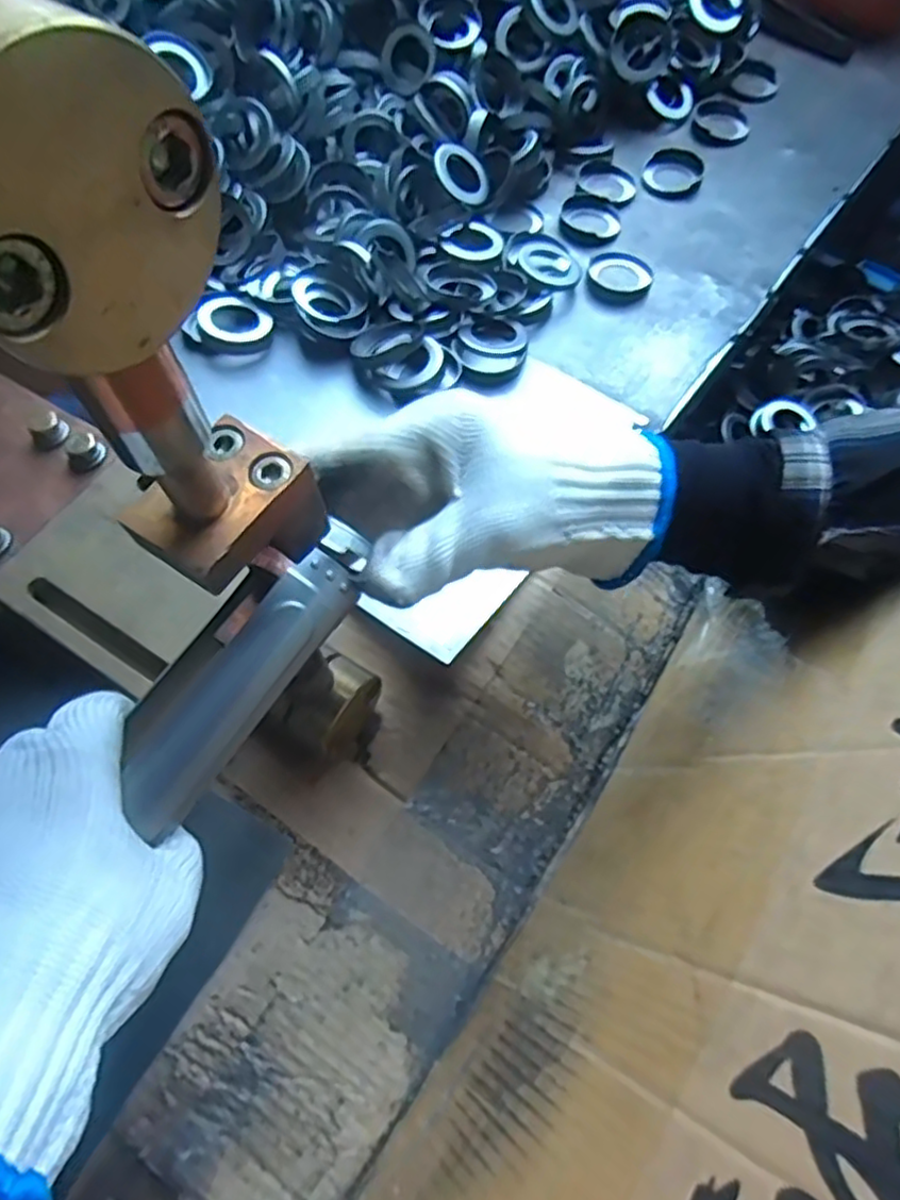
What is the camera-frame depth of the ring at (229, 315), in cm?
51.5
